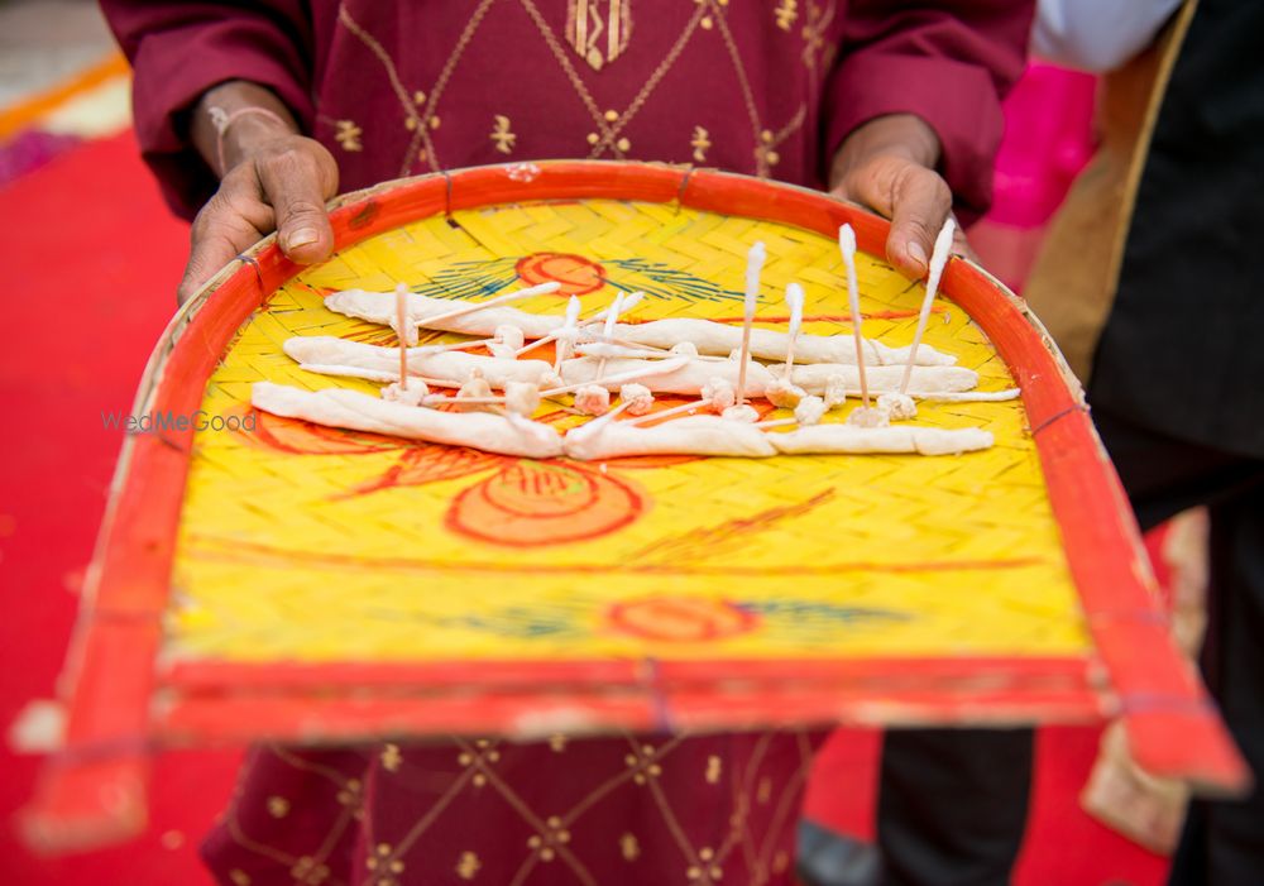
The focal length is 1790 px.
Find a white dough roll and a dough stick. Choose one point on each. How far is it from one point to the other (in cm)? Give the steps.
White dough roll: pixel (771, 344), depth ~ 77.2 cm
Dough stick: pixel (856, 303), depth ~ 71.0 cm
Difference across the image ~ 3.1 cm
Depth difference = 77.2 - 71.0 = 6.2 cm
Distance = sqrt(difference across the image**2 + depth difference**2) = sqrt(3.1**2 + 6.2**2) = 6.9 cm
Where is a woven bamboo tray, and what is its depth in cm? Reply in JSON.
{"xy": [611, 542], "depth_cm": 63.2}
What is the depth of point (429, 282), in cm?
80.5
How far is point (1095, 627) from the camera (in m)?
0.57
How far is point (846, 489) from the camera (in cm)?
67.3
